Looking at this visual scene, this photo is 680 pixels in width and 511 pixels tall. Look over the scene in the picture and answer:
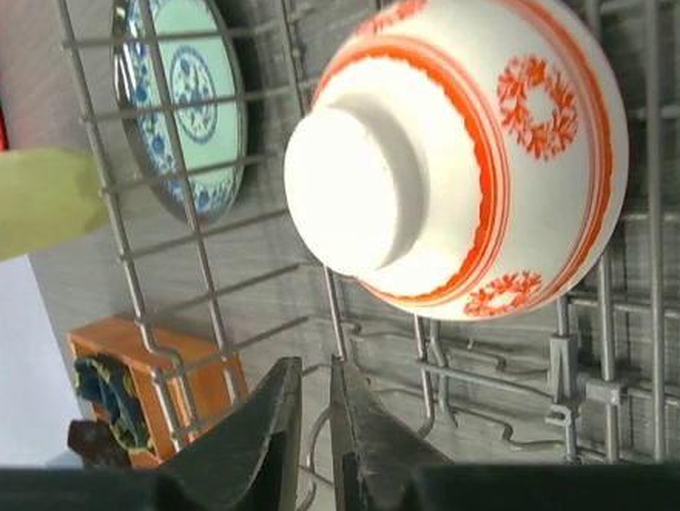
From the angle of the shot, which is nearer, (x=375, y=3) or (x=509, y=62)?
(x=509, y=62)

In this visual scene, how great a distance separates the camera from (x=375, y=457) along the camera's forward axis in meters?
0.083

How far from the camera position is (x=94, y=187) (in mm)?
491

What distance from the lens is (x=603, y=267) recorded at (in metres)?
0.189

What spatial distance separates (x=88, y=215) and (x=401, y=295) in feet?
1.242

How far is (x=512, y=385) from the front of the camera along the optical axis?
0.234 m

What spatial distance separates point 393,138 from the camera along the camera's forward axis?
15.7cm

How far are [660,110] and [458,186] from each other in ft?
0.197

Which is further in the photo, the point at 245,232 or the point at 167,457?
the point at 167,457

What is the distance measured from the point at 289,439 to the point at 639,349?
0.137 metres

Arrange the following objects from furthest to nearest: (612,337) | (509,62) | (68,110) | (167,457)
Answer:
1. (68,110)
2. (167,457)
3. (612,337)
4. (509,62)

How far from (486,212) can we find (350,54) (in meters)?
0.061

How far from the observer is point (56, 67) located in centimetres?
53.2

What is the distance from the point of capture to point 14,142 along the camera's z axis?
0.714 metres

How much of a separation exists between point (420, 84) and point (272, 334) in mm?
213

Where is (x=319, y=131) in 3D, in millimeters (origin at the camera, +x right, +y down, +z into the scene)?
(-6, -34, 171)

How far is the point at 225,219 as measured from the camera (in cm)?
37.7

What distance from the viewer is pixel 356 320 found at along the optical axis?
0.997ft

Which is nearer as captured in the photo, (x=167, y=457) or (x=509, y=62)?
(x=509, y=62)

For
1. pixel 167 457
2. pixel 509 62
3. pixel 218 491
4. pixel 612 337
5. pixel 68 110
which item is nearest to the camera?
pixel 218 491

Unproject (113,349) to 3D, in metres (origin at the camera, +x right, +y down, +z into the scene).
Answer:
(-0.186, 0.077, 0.487)

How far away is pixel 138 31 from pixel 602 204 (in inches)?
12.23

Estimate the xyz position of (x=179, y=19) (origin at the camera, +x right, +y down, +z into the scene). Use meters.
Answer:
(-0.089, -0.130, 0.342)
